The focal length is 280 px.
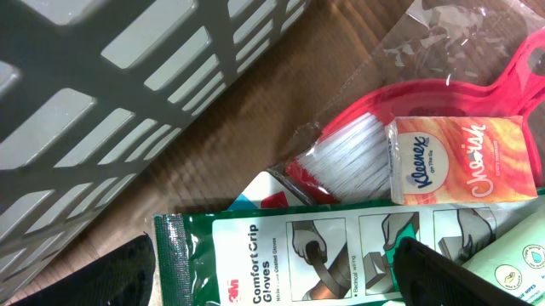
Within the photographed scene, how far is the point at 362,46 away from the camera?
219mm

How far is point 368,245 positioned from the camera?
184 millimetres

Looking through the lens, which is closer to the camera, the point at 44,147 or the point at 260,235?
the point at 44,147

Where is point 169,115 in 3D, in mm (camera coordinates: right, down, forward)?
(-49, -18, 126)

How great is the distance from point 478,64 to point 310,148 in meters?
0.14

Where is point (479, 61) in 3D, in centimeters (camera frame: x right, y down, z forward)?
(15.2, -6.9, 20.5)

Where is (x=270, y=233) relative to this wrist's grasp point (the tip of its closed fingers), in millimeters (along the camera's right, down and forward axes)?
(-2, 20, 91)

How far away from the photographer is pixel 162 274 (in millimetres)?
190

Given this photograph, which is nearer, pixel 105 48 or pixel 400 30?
pixel 105 48

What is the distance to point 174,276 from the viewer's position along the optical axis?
189mm

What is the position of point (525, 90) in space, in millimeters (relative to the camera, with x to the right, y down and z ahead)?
(180, -45, 197)

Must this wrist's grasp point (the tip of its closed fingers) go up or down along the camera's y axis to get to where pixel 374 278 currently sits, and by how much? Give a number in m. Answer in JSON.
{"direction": "down", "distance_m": 0.049}

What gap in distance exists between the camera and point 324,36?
0.22 metres

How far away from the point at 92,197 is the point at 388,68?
21.0cm

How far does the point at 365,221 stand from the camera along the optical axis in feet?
0.61

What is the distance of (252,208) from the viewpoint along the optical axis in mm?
204

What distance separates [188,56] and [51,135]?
4.7 cm

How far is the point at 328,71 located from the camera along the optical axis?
0.22 m

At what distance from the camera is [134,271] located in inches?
3.21

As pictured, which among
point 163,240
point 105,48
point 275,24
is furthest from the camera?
point 163,240

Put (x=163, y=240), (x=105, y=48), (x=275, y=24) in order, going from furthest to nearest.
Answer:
(x=163, y=240), (x=275, y=24), (x=105, y=48)

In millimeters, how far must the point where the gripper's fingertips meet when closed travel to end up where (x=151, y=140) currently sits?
82

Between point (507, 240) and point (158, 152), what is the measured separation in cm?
22.1

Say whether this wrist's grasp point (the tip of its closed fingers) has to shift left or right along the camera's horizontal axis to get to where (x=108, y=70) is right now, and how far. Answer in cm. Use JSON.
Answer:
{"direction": "left", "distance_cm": 4.0}

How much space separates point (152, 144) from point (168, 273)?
0.327 ft

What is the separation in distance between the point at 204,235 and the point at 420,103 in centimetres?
18.2
